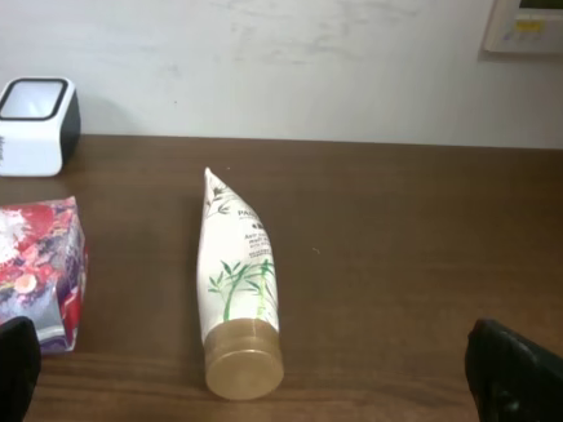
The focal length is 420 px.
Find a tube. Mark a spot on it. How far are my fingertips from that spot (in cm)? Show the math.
Where the fingertips would meet: pixel (245, 341), depth ≈ 9.5 cm
Tube: pixel (234, 269), depth ≈ 29.5 cm
Forward = object depth - fingertip depth = 29.5 - 9.5 = 20.0 cm
Right of the fingertips ≈ -0.8 cm
Down from the fingertips ≈ 2.2 cm
Total distance = √(forward² + right² + down²) = √(20.0² + (-0.8)² + 2.2²) = 20.1 cm
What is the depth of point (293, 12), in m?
0.553
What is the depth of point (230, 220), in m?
0.340
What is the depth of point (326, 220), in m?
0.448
